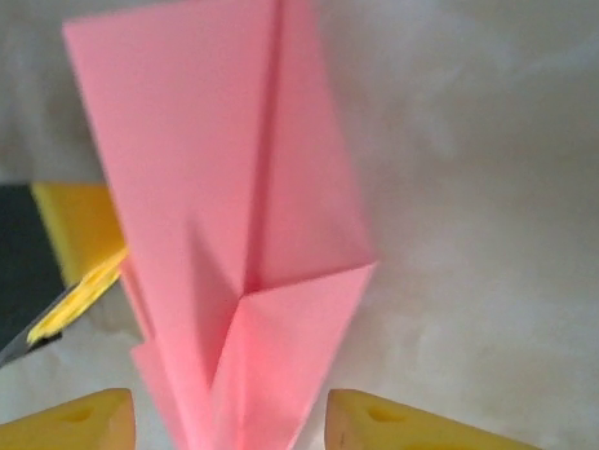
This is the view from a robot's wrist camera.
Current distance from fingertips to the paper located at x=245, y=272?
Around 6.6 centimetres, I'd say.
